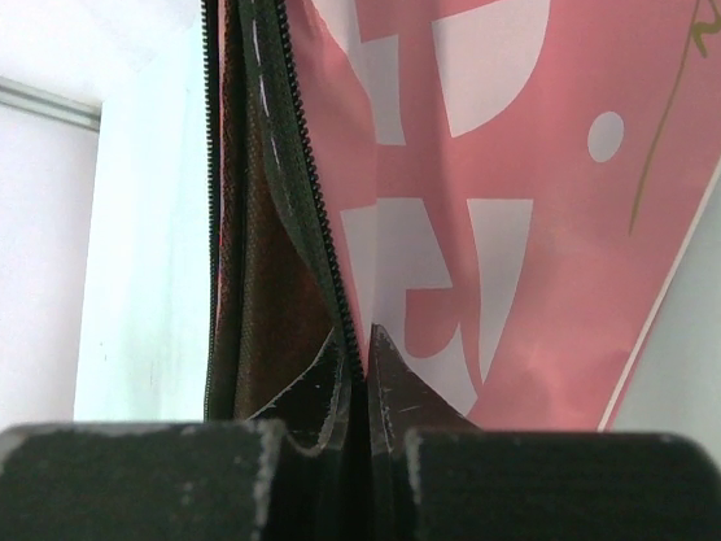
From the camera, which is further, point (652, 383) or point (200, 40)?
point (200, 40)

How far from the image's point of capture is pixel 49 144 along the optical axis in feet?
2.436

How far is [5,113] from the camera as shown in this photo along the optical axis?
2.315 ft

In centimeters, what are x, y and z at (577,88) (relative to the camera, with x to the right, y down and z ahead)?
(10.7, -9.0, 24.9)

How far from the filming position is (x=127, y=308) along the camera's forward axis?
0.590 m

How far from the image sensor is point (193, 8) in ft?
1.751

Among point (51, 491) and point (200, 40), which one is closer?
point (51, 491)

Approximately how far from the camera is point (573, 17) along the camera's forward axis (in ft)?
0.819

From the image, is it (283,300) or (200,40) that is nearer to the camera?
(283,300)

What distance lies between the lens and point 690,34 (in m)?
0.218

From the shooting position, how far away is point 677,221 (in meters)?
0.216

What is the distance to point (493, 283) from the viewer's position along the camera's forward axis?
0.844 feet

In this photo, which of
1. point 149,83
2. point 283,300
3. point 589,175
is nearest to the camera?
point 283,300

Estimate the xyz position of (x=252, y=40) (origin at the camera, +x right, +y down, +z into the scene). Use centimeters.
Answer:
(-2.5, -5.2, 11.4)

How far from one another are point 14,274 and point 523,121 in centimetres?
72.1

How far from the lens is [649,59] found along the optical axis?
0.753ft

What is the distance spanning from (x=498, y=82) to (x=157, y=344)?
0.425 meters

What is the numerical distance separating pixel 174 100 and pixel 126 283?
22.1cm

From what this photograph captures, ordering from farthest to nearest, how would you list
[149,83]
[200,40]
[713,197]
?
[149,83] > [200,40] > [713,197]

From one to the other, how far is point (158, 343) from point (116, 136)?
1.110 ft

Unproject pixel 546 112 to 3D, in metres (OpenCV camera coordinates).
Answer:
(0.094, -0.081, 0.257)

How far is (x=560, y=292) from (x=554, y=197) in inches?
1.88

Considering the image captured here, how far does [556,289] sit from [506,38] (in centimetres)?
13.3
